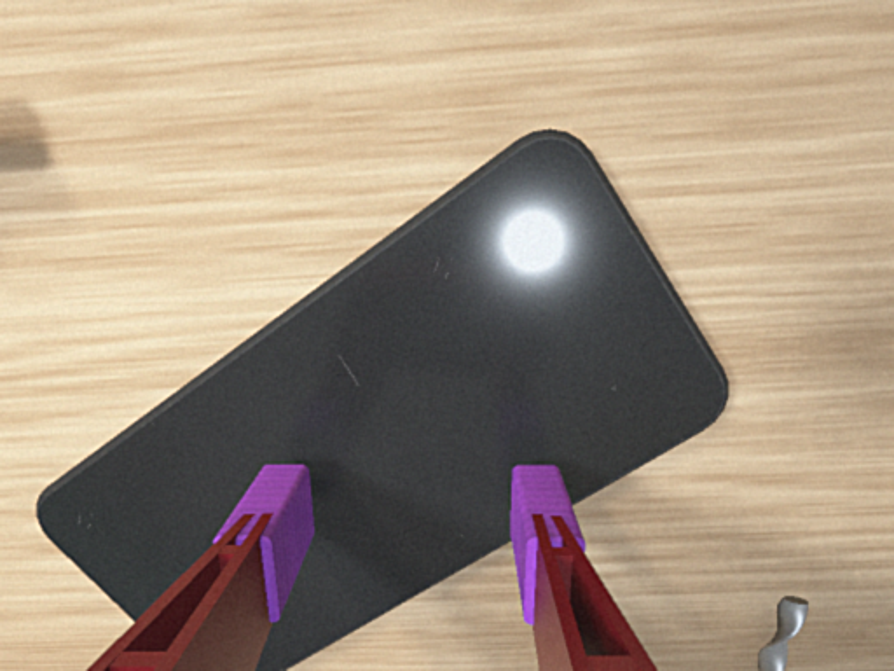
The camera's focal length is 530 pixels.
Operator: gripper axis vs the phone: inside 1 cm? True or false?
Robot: False.
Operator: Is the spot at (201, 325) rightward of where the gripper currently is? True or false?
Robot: False.
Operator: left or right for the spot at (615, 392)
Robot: Right.
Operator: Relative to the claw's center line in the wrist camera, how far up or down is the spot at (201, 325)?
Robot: Up by 3.5 cm.
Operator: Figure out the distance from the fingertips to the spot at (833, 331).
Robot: Roughly 10.1 cm.
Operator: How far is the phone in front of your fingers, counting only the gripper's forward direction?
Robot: Roughly 0.7 cm.
